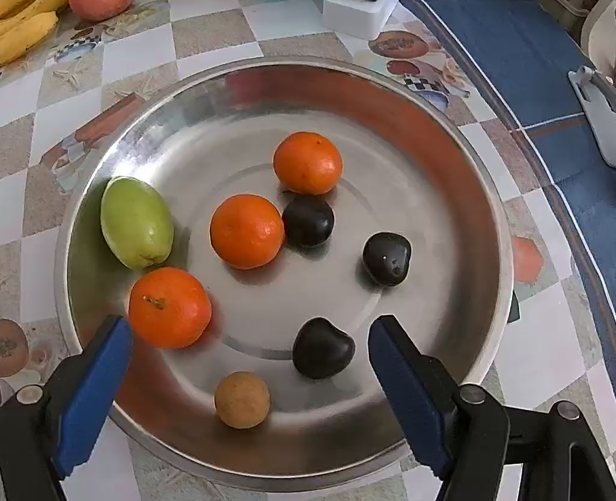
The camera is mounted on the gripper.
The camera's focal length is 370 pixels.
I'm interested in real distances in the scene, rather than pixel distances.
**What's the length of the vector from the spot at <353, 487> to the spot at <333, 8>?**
My estimate is 32.1 centimeters.

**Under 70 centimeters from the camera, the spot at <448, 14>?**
yes

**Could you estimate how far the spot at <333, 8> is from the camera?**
Approximately 24.9 centimeters.

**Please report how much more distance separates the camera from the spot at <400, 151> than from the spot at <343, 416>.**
The spot at <400, 151> sits 4.7 centimeters further back.

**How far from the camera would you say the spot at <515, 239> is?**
Estimated at 20.3 centimeters.

